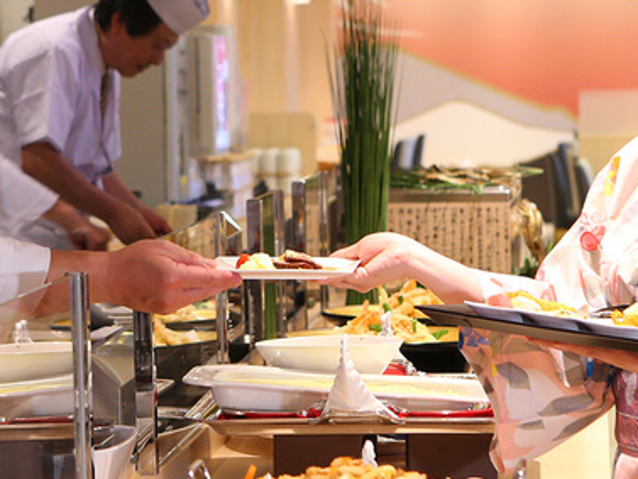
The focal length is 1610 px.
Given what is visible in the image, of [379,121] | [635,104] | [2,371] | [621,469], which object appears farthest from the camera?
[635,104]

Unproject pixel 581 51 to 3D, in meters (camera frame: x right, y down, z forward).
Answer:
(2.05, -1.47, 12.66)

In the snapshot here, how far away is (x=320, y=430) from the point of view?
86.7 inches

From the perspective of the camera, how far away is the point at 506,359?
197 cm

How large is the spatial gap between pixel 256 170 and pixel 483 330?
6439mm

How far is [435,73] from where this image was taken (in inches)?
505

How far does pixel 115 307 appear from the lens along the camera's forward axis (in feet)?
6.99

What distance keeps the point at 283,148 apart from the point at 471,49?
3923 mm

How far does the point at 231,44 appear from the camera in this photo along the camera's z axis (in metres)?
8.07

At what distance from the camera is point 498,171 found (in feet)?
17.3

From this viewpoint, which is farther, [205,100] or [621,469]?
[205,100]

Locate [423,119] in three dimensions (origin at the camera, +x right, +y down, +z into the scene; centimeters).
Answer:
(84, -96, 1288)

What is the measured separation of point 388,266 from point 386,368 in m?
0.48

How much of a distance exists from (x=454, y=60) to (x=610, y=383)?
10955 millimetres

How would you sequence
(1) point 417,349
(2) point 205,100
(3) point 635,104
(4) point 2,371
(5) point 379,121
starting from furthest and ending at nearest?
(3) point 635,104
(2) point 205,100
(5) point 379,121
(1) point 417,349
(4) point 2,371

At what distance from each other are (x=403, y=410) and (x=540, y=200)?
5.61 meters

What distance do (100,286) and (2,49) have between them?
9.81 feet

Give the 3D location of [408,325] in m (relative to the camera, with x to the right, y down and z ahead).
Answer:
(0.16, 0.16, 2.99)

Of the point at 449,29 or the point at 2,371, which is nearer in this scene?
the point at 2,371

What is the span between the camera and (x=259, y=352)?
260 centimetres

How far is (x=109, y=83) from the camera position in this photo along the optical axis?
4.98 meters

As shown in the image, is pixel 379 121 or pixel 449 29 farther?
pixel 449 29

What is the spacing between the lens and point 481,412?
224 centimetres
